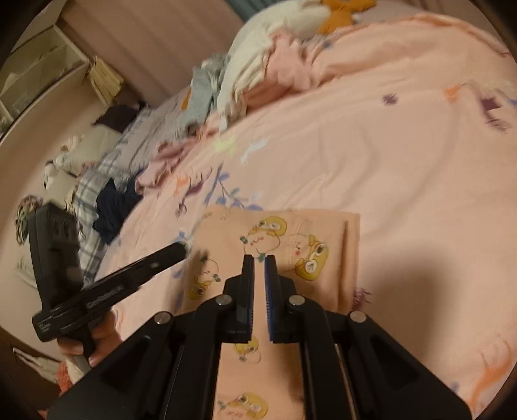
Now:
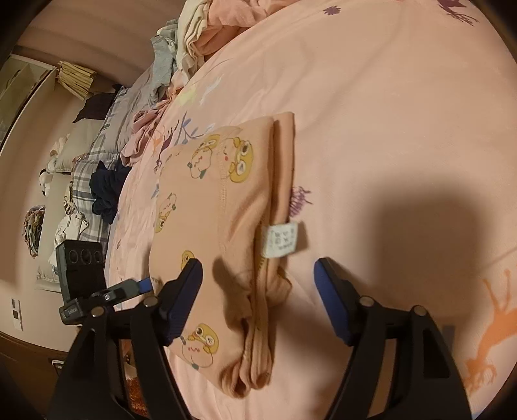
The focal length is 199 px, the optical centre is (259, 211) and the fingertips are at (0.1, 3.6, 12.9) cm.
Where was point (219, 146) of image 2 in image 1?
[290, 238]
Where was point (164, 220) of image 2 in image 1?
[203, 289]
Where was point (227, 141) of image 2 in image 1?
[301, 237]
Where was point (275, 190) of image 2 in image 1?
[340, 290]
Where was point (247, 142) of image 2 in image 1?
[322, 244]
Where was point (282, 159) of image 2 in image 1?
[348, 261]
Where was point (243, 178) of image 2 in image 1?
[312, 277]
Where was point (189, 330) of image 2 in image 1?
[231, 397]
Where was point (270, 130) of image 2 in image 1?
[342, 235]
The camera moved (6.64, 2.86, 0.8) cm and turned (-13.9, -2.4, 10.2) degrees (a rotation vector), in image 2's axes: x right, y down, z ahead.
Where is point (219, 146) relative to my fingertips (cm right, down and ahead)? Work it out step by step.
Match in image 1: (290, 238)
Lens distortion: small
Without the rotation = (290, 238) rotated by (13.9, 2.4, -10.2) degrees = (299, 183)
Parallax in x = 299 - 219 = 80 px
Pixels from centre = 299 - 259 = 40 px
Depth = (focal length × move right - pixels from centre × move ahead) / parallax = (199 × 6.64 - 40 × 0.8) / 80 = (1321.36 - 32) / 80 = 1289.36 / 80 = 16.1 cm
Right of the camera ≈ -3.4 cm
Down from the camera ≈ -5.5 cm
Offset = (right, down, depth) - fingertips = (-3.4, -5.5, 16.1) - (0.1, 3.6, 12.9) = (-3.5, -9.1, 3.2) cm
If I closed now, would that point be between the fingertips? no
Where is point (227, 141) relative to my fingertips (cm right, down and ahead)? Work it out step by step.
Match in image 1: (301, 237)
Lens distortion: small
Without the rotation = (301, 237) rotated by (13.9, 2.4, -10.2) degrees = (310, 180)
Parallax in x = 310 - 227 = 83 px
Pixels from centre = 310 - 259 = 51 px
Depth = (focal length × move right - pixels from centre × move ahead) / parallax = (199 × 6.64 - 51 × 0.8) / 83 = (1321.36 - 40.8) / 83 = 1280.56 / 83 = 15.4 cm
Right of the camera ≈ -2.6 cm
Down from the camera ≈ -5.7 cm
Offset = (right, down, depth) - fingertips = (-2.6, -5.7, 15.4) - (0.1, 3.6, 12.9) = (-2.7, -9.3, 2.5) cm
If I closed now, would that point be between the fingertips? no
